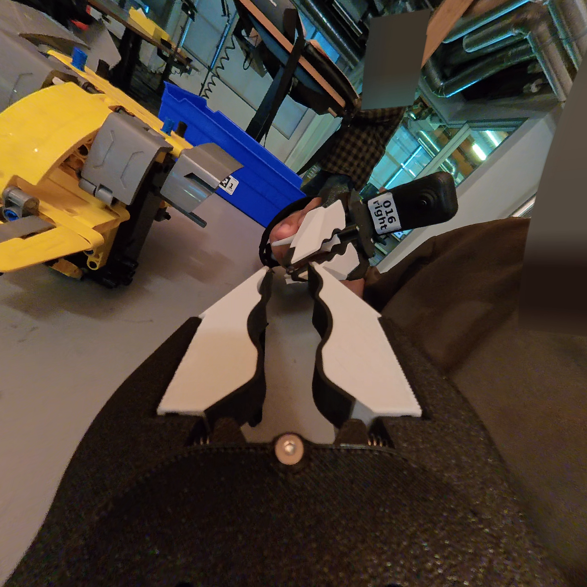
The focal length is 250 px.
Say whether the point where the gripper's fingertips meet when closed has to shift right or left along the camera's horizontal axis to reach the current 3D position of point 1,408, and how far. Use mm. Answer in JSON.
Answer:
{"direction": "left", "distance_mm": 133}

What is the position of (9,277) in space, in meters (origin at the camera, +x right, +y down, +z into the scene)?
(-0.175, -0.010, 0.152)

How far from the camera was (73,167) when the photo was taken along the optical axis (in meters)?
0.131

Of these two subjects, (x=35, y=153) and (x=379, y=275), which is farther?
(x=379, y=275)

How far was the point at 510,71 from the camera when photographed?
274.4 cm

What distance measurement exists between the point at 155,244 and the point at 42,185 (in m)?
0.140

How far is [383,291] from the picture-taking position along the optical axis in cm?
45.0

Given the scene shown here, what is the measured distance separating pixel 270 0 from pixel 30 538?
1.869 meters

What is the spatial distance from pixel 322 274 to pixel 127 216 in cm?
12.2

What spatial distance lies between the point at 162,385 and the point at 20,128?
123mm

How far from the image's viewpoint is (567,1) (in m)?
1.534

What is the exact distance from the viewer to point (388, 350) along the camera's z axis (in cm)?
8.1

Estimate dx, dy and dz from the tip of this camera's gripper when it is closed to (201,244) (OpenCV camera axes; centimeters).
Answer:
(-11.8, -4.8, 16.3)

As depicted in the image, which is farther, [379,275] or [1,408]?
[379,275]

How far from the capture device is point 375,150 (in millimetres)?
1883

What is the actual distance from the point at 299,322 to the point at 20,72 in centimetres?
29.0

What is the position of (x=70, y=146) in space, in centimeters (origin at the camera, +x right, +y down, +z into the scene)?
(-9.6, -6.3, 10.6)

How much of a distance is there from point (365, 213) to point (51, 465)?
11.68 inches

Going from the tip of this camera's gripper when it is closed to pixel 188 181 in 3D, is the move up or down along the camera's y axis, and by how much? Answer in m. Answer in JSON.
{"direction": "up", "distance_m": 0.047}

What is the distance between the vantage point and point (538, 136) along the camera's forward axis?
238.0 centimetres

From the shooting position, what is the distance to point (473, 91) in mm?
3302

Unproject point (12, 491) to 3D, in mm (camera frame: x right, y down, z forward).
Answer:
(-112, 79, 98)

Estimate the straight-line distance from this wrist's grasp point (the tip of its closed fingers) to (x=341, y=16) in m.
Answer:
6.563

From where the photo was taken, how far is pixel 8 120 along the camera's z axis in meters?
0.099

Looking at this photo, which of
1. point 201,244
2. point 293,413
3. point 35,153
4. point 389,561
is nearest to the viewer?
point 389,561

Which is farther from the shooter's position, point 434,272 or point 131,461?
point 434,272

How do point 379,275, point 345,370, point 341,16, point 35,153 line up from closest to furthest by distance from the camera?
1. point 345,370
2. point 35,153
3. point 379,275
4. point 341,16
